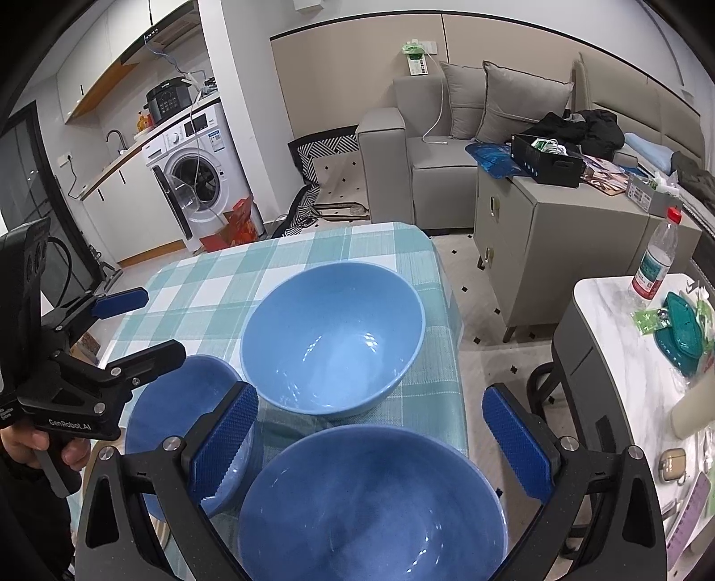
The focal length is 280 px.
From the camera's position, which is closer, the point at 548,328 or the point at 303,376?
the point at 303,376

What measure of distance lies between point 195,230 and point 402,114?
55.67 inches

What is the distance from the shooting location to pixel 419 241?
0.442 meters

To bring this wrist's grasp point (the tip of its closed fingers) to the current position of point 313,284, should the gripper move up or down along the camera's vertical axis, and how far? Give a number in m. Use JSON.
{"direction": "up", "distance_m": 0.064}

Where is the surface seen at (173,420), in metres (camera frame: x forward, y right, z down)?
(0.226, -0.217, 0.121)

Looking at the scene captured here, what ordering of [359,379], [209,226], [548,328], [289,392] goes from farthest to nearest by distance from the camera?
[209,226] → [548,328] → [359,379] → [289,392]

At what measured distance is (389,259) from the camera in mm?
421

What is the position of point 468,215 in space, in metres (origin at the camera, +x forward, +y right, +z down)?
(1.078, 0.419, -0.404)

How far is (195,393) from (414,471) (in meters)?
0.230

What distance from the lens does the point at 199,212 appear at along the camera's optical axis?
131.4 cm

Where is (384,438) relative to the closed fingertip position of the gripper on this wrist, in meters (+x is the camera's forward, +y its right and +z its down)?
(0.039, 0.008, 0.049)

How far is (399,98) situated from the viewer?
3.937 ft

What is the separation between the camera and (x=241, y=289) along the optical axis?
0.435m

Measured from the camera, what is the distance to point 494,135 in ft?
3.363

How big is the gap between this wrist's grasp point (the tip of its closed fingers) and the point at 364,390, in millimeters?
137

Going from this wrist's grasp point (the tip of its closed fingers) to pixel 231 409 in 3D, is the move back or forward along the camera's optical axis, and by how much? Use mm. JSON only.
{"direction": "back", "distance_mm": 44}

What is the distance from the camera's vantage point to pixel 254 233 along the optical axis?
139.3cm

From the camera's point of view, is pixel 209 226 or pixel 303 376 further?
pixel 209 226

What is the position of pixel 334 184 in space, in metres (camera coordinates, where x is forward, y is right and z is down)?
(1.755, -0.249, -0.871)

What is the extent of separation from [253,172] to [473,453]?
1.511 meters

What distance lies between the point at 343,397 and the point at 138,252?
2.472 meters

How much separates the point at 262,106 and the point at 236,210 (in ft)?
2.023

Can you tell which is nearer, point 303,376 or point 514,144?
point 303,376

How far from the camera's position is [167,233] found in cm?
154.1

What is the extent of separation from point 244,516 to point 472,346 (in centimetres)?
77.0

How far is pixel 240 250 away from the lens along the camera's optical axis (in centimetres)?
52.5

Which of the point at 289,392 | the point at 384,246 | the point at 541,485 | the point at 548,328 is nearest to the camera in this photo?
the point at 541,485
